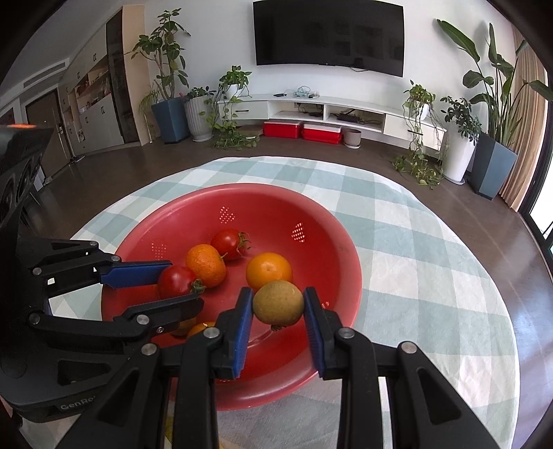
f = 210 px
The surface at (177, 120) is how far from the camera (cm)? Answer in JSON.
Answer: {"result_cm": 187.6}
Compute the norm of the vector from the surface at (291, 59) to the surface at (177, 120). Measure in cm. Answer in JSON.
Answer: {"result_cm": 135.5}
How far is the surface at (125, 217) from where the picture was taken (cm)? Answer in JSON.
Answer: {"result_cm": 27.0}
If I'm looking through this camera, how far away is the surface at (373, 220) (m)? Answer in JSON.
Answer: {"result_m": 0.248}
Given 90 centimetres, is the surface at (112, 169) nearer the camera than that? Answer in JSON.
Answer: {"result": false}
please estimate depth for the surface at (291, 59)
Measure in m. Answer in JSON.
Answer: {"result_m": 1.389}
